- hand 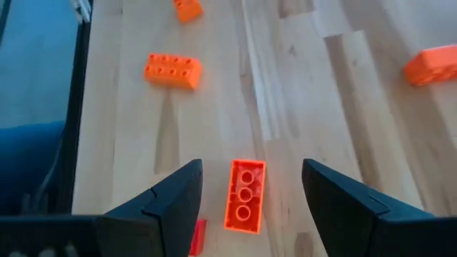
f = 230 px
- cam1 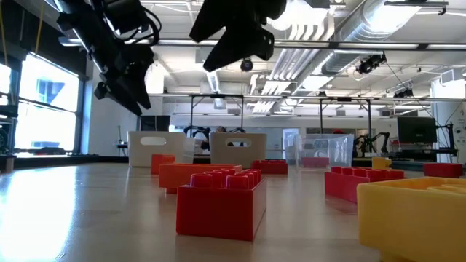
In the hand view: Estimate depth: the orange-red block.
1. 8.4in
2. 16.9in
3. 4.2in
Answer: 1
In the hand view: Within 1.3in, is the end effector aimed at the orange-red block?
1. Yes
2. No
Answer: 2
